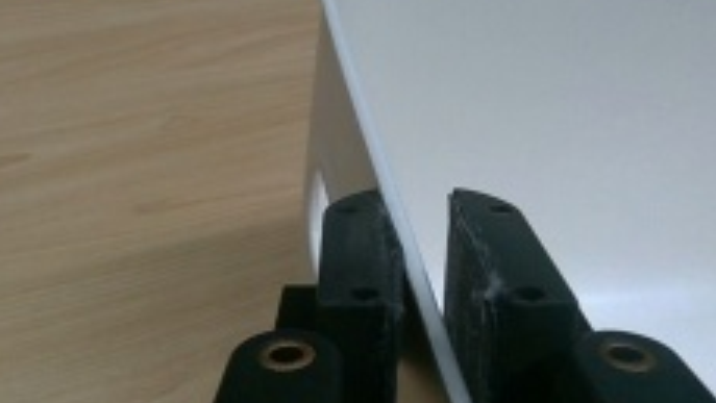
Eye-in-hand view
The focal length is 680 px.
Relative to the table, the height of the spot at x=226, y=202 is 0.000 m.
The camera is 0.210 m above the table.
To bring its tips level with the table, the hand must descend 0.129 m.
